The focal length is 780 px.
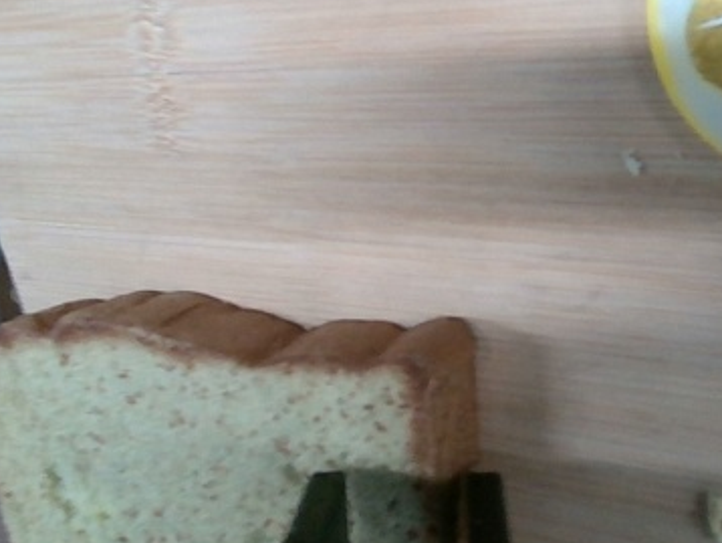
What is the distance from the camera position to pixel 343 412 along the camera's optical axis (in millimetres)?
158

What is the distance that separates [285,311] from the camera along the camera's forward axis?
0.595 ft

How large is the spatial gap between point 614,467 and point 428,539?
0.04m

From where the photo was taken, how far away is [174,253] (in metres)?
0.19

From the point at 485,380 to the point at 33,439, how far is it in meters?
0.13

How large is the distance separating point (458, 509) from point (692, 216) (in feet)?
0.25

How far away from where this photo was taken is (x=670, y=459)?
0.14m

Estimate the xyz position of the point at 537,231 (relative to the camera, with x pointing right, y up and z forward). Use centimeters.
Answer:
(3.3, 0.7, 14.2)

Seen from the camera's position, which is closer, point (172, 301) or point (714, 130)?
point (714, 130)

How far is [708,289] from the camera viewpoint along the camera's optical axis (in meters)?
0.13

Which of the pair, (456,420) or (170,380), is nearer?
(456,420)

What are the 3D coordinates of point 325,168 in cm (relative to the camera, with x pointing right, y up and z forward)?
(-0.7, 2.1, 16.3)

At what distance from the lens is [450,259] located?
0.15 metres

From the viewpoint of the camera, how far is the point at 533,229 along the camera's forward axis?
0.14 m

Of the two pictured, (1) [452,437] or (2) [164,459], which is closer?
(1) [452,437]

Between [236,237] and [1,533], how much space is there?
19.0 centimetres

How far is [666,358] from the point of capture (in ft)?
0.45

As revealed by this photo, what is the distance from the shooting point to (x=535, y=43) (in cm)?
13.1

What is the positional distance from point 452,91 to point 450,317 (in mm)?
45

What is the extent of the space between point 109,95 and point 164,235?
3.5 cm

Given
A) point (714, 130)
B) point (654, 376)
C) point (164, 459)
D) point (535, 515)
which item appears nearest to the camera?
point (714, 130)

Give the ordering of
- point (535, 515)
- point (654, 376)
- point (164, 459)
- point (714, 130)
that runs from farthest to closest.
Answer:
point (164, 459), point (535, 515), point (654, 376), point (714, 130)

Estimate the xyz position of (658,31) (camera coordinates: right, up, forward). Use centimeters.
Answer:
(4.8, 3.8, 11.8)
